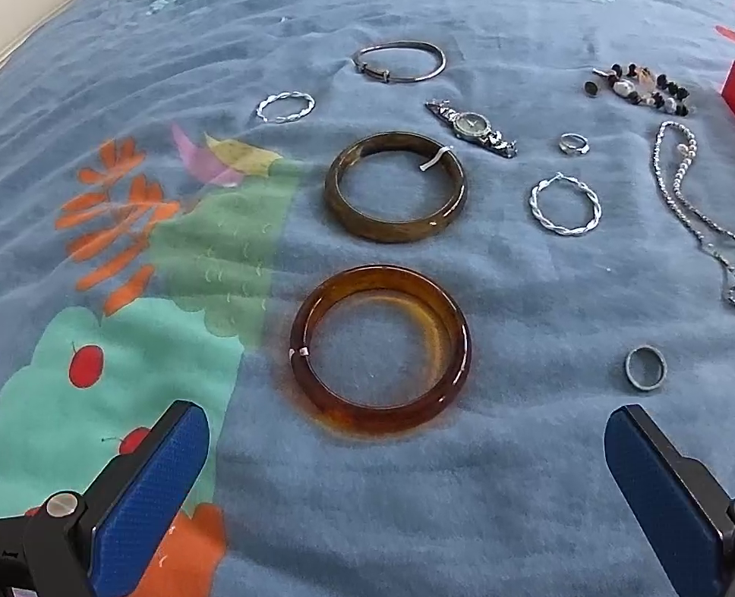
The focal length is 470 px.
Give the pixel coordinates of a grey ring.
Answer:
(645, 369)

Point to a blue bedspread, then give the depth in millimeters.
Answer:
[396,512], 158 millimeters

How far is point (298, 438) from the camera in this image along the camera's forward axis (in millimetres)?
177

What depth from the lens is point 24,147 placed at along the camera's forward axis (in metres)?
0.306

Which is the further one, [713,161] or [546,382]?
[713,161]

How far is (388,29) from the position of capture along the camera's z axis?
0.353 meters

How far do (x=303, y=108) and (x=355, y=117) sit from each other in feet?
0.123

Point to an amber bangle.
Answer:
(382, 350)

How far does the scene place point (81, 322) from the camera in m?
0.214

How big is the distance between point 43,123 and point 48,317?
0.224m

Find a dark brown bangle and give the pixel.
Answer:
[394,186]

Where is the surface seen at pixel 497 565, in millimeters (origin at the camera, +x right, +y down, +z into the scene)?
(44, 95, 142)

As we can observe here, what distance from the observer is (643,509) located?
8.1cm

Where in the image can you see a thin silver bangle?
(400, 60)

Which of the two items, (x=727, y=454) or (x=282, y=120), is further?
(x=282, y=120)

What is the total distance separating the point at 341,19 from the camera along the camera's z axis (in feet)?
1.213

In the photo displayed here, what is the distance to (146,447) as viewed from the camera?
8.9 cm

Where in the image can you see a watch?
(470, 126)

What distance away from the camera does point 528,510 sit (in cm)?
15.1

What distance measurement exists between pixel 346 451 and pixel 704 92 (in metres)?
0.392

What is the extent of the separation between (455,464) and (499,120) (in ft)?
0.705

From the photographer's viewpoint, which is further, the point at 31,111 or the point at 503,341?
the point at 31,111

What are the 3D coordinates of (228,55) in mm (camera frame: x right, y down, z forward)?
(-120, -199, 340)
